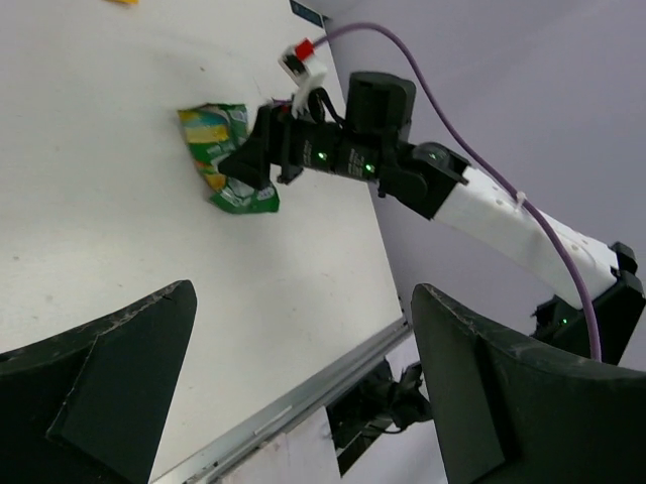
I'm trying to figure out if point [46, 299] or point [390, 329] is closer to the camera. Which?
Point [46, 299]
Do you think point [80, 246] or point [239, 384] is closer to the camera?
Point [80, 246]
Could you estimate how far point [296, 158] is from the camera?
47.2 cm
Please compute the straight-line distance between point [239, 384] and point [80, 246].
24.9 cm
